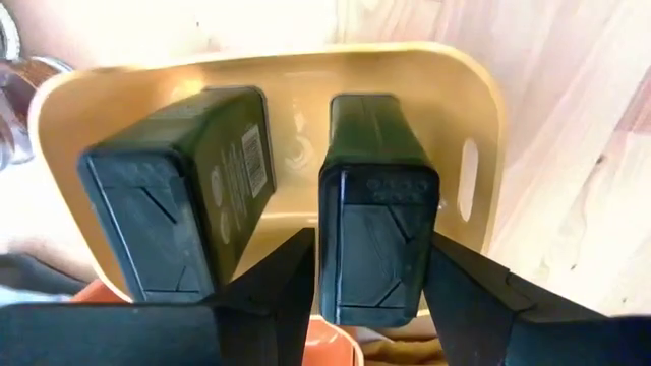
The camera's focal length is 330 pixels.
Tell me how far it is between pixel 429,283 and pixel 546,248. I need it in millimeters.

136

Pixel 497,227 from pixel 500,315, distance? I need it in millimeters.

137

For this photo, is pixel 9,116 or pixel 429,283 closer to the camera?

pixel 429,283

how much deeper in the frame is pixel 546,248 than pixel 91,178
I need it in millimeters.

102

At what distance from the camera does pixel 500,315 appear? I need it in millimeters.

60

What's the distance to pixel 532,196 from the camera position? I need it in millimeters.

172

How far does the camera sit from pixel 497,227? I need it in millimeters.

182

